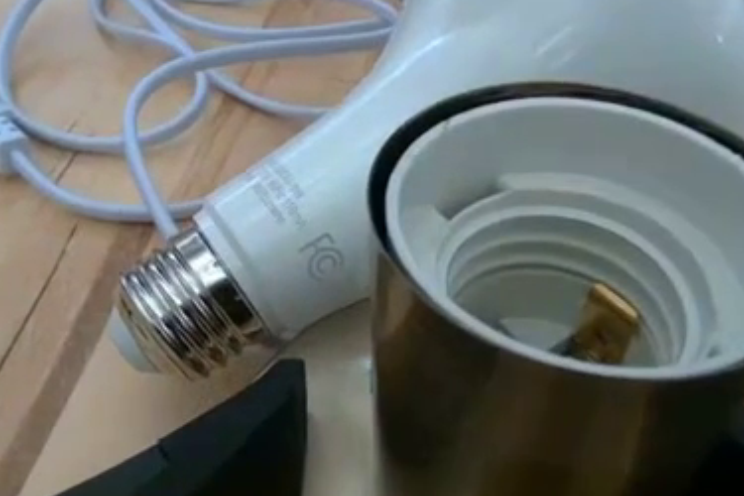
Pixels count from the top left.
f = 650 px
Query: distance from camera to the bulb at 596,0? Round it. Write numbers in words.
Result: Eleven centimetres.
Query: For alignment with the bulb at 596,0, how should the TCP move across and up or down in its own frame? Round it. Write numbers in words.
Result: Right by two centimetres, up by six centimetres.
